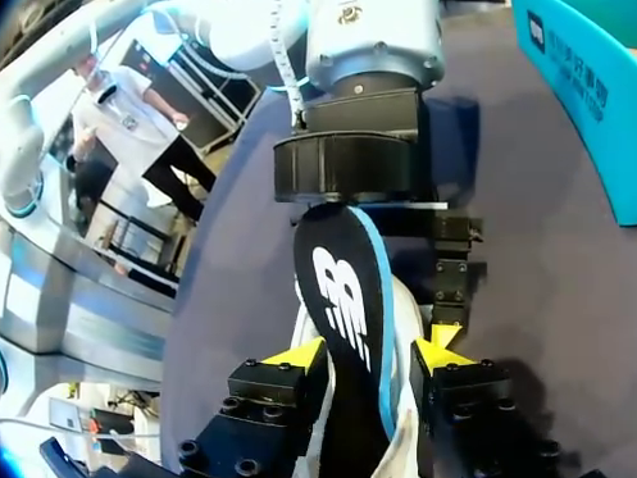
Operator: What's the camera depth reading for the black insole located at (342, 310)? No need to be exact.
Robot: 12 cm.
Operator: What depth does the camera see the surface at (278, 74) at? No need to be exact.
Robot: 22 cm.
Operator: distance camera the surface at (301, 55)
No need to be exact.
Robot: 20 cm.
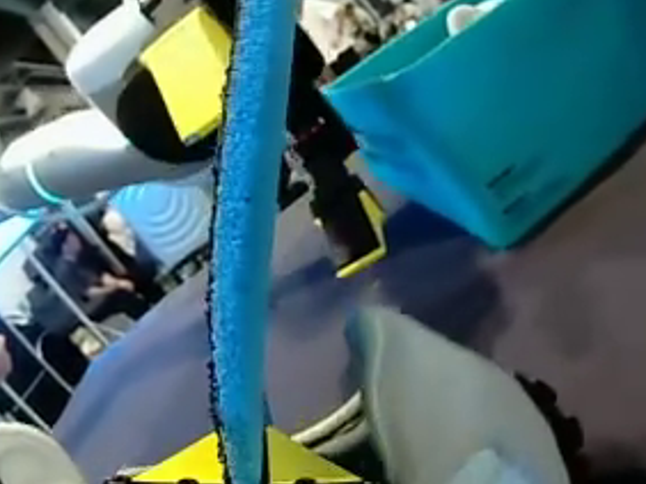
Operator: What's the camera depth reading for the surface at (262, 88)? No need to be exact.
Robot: 7 cm.
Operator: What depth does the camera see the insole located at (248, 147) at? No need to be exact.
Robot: 7 cm.
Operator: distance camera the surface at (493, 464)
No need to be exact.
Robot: 9 cm.
